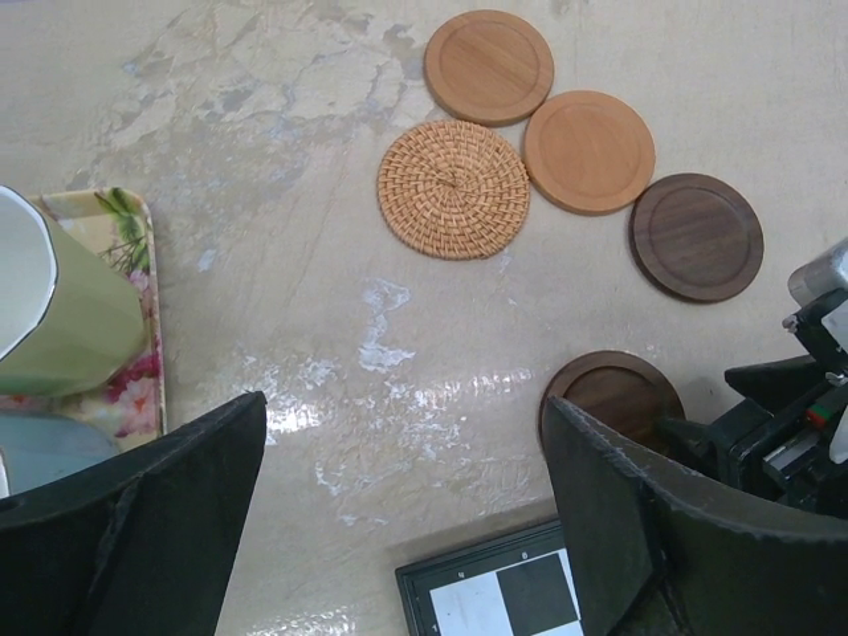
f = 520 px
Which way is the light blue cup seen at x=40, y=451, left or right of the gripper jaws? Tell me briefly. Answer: Left, no doubt.
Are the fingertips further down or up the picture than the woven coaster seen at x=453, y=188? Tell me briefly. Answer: In the picture, the fingertips appear further down.
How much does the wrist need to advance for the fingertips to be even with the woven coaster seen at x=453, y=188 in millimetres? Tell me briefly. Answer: Around 207 millimeters forward.
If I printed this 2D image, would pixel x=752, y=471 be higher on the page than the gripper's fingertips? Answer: No.
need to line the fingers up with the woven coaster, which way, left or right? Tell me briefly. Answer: Easy: right.
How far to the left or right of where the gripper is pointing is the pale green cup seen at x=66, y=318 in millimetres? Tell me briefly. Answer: About 141 millimeters to the left, I think.
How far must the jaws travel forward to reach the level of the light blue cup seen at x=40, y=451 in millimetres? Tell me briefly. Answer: Approx. 20 millimeters.
